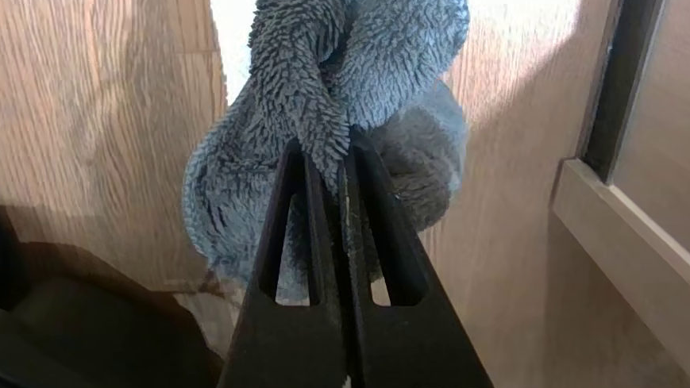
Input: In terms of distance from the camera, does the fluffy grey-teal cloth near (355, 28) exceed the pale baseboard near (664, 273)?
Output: No
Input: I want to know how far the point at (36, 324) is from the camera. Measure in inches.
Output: 15.8 inches
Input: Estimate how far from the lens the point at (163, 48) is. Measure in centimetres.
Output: 41.9 centimetres
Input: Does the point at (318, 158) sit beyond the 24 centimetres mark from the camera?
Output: No
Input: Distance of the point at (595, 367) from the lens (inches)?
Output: 27.6 inches
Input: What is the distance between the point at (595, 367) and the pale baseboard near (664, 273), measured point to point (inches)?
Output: 14.6 inches
